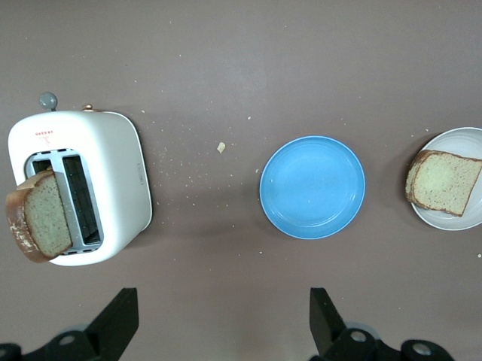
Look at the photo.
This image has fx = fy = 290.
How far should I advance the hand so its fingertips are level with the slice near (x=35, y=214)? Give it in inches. The approach depth from the fingertips to the slice near (x=35, y=214) is about 7.5 inches.
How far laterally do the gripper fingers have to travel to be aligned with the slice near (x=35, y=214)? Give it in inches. I need to move sideways to line up with the slice near (x=35, y=214), and the move is 9.6 inches to the left.
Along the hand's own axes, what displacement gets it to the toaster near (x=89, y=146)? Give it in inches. In gripper coordinates, the offset from the fingertips to the toaster near (x=89, y=146) is 7.8 inches to the left, 3.6 inches up and 9.3 inches forward.
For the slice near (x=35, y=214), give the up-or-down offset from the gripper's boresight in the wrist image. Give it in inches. From the hand camera's perspective, the slice near (x=35, y=214) is offset from the gripper centerline by 0.3 inches up.
